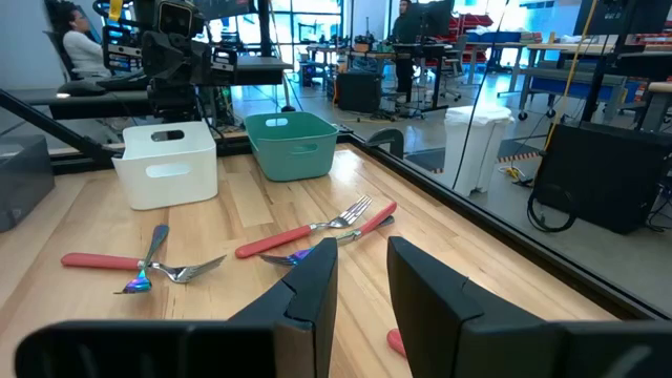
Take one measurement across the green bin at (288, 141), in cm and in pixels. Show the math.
Actual size ~ 13.9 cm
Opposite edges: (253, 149), (335, 142)
Size in the image = sqrt((335 - 253)**2 + (149 - 142)**2) = 82 px
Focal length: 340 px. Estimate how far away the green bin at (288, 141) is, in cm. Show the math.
Distance from the camera = focal length * actual size / size in the image = 340 * 13.9 / 82 = 57.6 cm
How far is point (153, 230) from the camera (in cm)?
44.2
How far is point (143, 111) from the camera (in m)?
1.050
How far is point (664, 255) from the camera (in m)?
1.810
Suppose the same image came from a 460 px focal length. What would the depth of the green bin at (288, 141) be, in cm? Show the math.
Distance from the camera = focal length * actual size / size in the image = 460 * 13.9 / 82 = 78.0 cm
